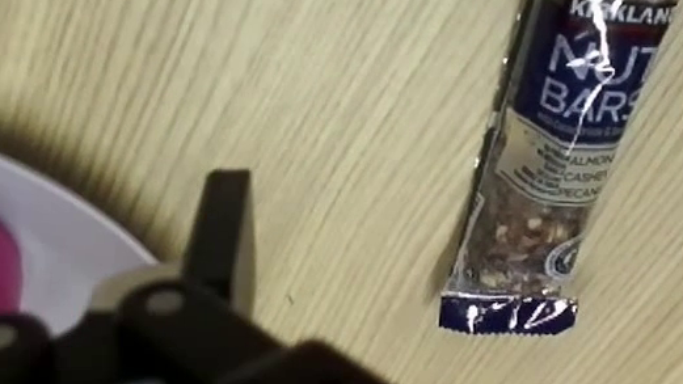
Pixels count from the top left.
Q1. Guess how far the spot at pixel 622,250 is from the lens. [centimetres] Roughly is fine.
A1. 33 cm.

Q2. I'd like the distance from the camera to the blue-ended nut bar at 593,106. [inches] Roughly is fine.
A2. 10 in.

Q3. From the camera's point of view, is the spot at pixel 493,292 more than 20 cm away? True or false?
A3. True.

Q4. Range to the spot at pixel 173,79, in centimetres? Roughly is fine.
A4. 28 cm.

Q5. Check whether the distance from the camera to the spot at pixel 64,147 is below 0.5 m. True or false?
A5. True.

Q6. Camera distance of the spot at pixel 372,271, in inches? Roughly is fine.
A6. 13 in.

